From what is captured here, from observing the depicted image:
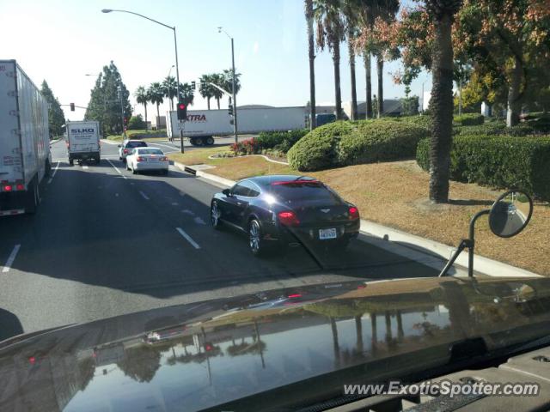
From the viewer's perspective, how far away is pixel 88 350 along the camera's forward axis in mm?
3043

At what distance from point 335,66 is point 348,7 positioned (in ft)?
13.3

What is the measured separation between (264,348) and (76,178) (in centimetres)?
2674

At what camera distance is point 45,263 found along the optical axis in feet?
32.4

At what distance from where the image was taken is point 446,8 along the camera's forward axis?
12.5 m

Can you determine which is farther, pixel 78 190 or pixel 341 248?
pixel 78 190

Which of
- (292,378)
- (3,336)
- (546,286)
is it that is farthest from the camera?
(3,336)

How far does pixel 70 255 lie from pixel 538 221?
362 inches

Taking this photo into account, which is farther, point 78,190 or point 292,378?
point 78,190

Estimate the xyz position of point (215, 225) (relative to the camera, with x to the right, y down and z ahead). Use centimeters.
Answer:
(-143, 46, 1299)

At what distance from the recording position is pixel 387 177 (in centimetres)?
1762

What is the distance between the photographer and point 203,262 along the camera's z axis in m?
9.78

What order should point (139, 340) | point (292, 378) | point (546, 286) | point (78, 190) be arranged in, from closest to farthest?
point (292, 378)
point (139, 340)
point (546, 286)
point (78, 190)

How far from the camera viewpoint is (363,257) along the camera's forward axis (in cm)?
1015

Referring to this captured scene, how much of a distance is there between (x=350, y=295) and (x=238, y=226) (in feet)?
24.3

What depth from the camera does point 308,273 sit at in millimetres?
9078

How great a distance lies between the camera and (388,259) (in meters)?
9.89

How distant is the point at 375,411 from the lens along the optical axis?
7.34 feet

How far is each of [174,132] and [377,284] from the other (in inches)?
2391

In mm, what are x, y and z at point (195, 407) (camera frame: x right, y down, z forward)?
(-312, 791, 2131)

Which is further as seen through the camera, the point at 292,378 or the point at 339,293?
the point at 339,293

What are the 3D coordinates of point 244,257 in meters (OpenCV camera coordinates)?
(-0.57, 0.97, 10.13)

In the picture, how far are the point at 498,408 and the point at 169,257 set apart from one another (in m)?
8.53
